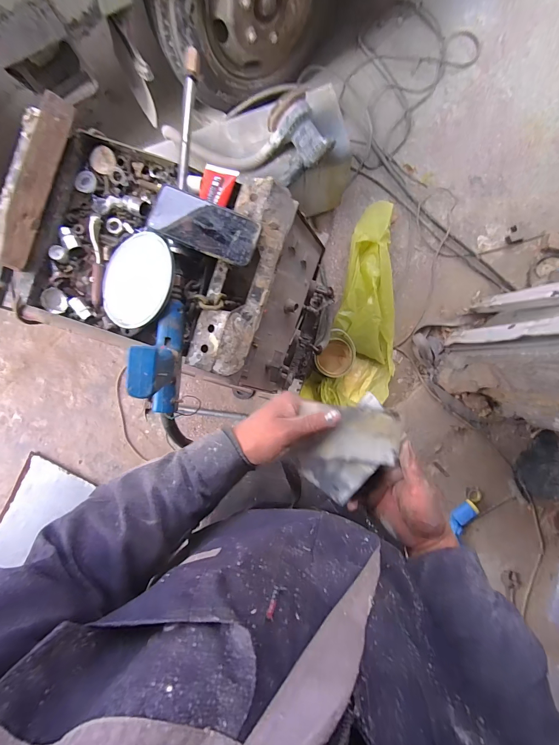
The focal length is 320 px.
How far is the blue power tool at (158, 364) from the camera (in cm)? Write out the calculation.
Opposite edges: (172, 300), (162, 414)
True span across the line of sight ≈ 15.7 cm
Span in the image = √((172 − 162)² + (414 − 300)²) = 114 px
Distance = focal length × true span / span in the image = 320 × 15.7 / 114 = 44.1 cm
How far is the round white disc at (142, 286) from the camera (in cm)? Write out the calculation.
Opposite edges: (138, 232), (137, 329)
True span across the line of sight ≈ 15.3 cm
Span in the image = √((138 − 137)² + (329 − 232)²) = 97 px
Distance = focal length × true span / span in the image = 320 × 15.3 / 97 = 50.5 cm
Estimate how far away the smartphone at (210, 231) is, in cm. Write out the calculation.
Opposite edges: (152, 206), (256, 247)
True span across the line of sight ≈ 16.9 cm
Span in the image = √((256 − 152)² + (247 − 206)²) = 112 px
Distance = focal length × true span / span in the image = 320 × 16.9 / 112 = 48.3 cm
